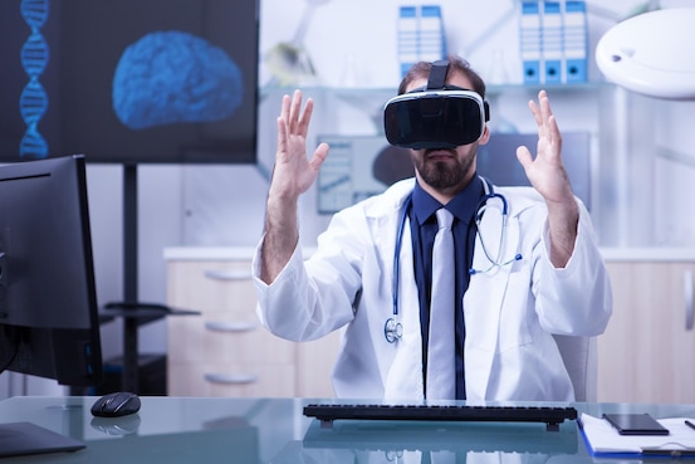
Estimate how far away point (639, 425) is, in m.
1.310
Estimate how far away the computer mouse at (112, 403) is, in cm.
151.7
